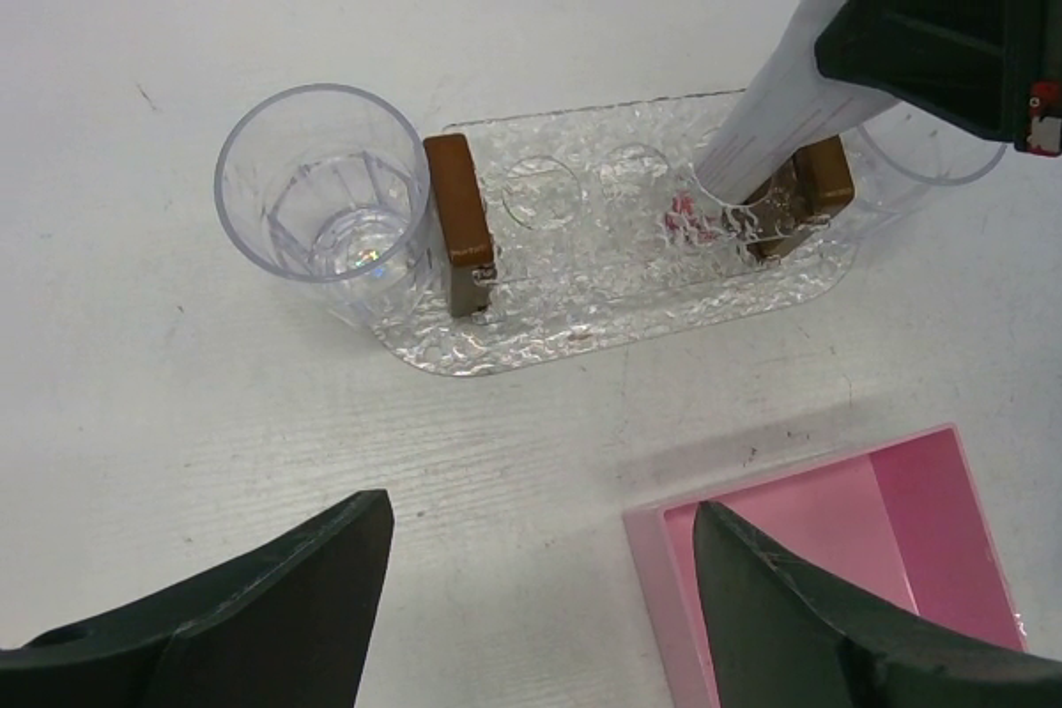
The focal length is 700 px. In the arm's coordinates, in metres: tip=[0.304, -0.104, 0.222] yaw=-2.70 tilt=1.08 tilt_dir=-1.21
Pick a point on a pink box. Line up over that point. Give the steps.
Pink box: at (887, 517)
Where the gripper would land: (491, 541)
Gap right in the picture ≈ 0.215 m
Gap up in the picture ≈ 0.017 m
Picture right, in the arm's axes = (cos(yaw), sin(yaw)) = (cos(-2.70), sin(-2.70)) = (-0.904, -0.427)
Picture up, in the arm's axes = (-sin(yaw), cos(yaw)) = (0.427, -0.904)
Move = gap right × picture right + gap up × picture up = 0.215 × (-0.904, -0.427) + 0.017 × (0.427, -0.904) = (-0.187, -0.107) m
Goal = tip + move = (0.304, -0.104) + (-0.187, -0.107) = (0.117, -0.211) m
Distance to move = √((-0.187)² + (-0.107)²) = 0.215 m
Lined up before the move (within 0.02 m)? 0.215 ≥ 0.02, so no
